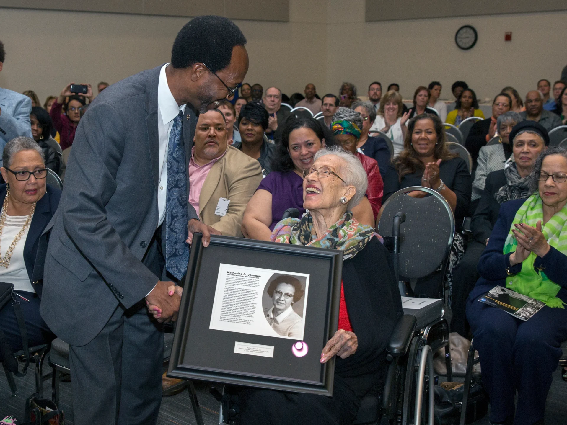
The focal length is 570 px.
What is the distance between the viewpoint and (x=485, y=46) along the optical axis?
11.7 m

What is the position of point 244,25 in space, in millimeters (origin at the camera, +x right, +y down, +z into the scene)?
(-886, -4231, 12875)

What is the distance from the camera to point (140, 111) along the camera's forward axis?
65.4 inches

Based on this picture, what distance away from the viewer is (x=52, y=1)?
1051 cm

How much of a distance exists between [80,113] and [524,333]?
572 cm

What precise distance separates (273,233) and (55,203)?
4.27 ft

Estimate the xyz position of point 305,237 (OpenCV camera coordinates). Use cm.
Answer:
(9, 10, 228)

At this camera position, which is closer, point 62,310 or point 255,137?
point 62,310

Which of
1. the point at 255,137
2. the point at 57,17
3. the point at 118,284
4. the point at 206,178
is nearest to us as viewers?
the point at 118,284

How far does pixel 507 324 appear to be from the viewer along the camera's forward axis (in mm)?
2631

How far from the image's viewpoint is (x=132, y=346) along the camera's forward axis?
1.91 m

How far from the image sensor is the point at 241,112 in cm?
485

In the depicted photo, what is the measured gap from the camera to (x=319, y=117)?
25.6ft

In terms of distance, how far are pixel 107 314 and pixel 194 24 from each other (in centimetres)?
90

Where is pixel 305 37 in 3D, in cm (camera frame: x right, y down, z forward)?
(54, -432, 1398)

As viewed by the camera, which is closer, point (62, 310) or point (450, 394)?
point (62, 310)

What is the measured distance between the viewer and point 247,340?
1.74 m

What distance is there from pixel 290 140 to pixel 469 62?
989 centimetres

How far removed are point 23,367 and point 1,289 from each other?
1.99ft

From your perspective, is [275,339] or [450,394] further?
[450,394]

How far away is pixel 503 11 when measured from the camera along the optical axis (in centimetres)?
1138

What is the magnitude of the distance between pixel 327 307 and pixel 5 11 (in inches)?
410

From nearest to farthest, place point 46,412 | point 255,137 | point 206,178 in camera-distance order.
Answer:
point 46,412
point 206,178
point 255,137
